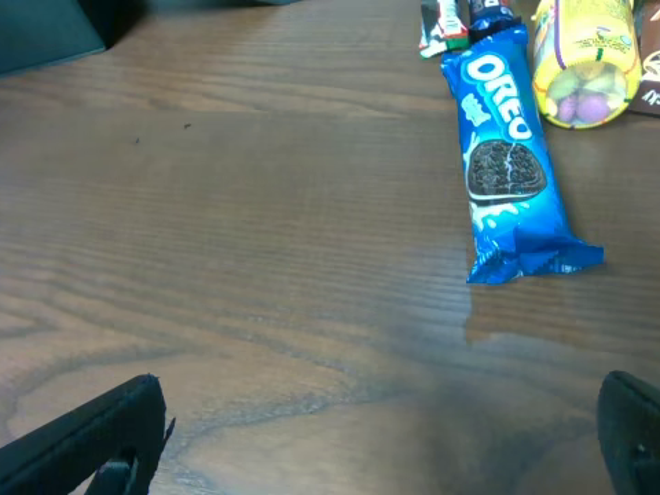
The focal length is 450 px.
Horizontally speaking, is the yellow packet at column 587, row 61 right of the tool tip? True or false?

true

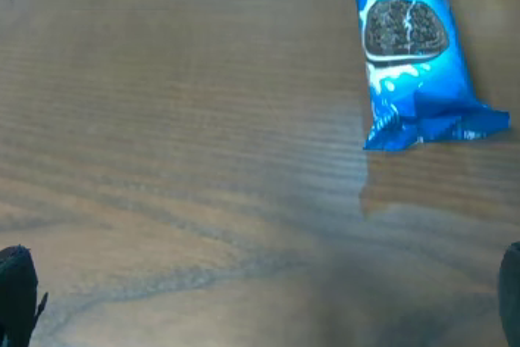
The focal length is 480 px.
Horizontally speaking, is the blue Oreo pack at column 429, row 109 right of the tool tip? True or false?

true

